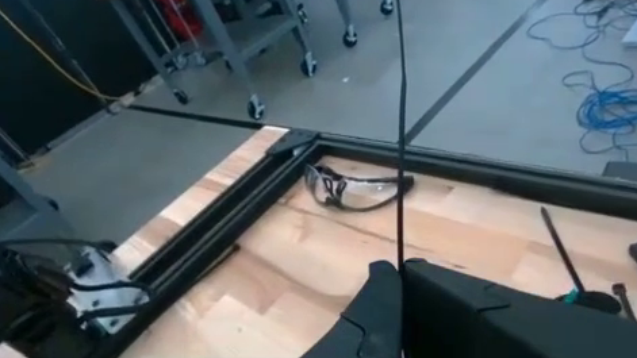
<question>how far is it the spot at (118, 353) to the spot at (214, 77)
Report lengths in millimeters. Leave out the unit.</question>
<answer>3734</answer>
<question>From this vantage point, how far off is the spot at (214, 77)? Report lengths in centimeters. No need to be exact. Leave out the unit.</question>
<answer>397</answer>
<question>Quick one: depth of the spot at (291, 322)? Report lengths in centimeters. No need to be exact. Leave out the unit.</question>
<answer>40</answer>
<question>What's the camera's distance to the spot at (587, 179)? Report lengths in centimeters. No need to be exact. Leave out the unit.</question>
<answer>37</answer>
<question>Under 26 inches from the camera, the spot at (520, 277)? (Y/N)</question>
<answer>Y</answer>
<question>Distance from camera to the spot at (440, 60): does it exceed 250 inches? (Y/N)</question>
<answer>N</answer>
